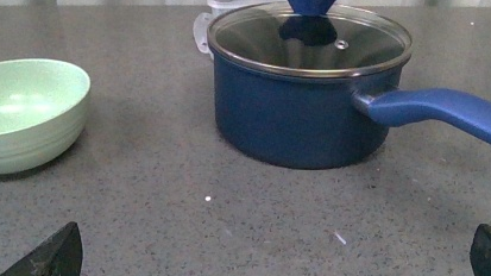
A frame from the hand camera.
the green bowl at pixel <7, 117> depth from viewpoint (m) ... 0.433
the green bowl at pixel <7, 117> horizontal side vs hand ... left
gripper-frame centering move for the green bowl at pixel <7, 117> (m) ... left by 0.212, down by 0.137
